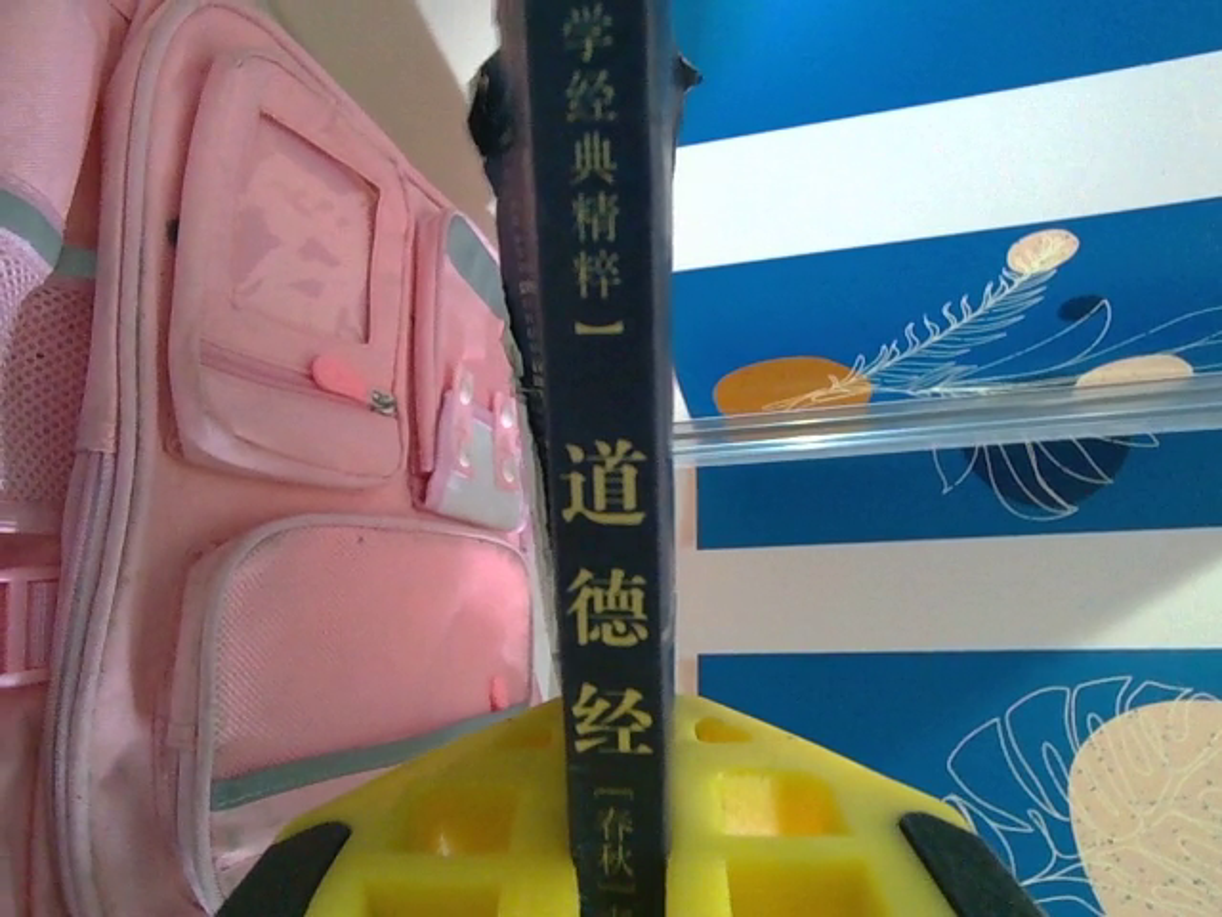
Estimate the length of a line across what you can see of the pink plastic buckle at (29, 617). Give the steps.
Real size ~ 3.2 cm
Opposite edges: (29, 570), (29, 682)
Size in pixels = 682 - 570 = 112 px
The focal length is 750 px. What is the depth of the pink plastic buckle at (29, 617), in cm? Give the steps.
Depth = focal length * real size / size in pixels = 750 * 3.2 / 112 = 21.4 cm
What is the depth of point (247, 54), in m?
0.27
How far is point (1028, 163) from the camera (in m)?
0.49
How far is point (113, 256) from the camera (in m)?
0.23
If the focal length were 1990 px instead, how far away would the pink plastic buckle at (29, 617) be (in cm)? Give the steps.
Depth = focal length * real size / size in pixels = 1990 * 3.2 / 112 = 56.9 cm
